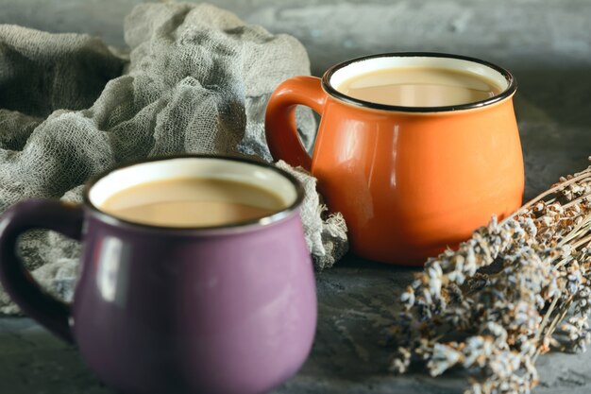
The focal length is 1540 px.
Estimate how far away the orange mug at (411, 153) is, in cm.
63.7
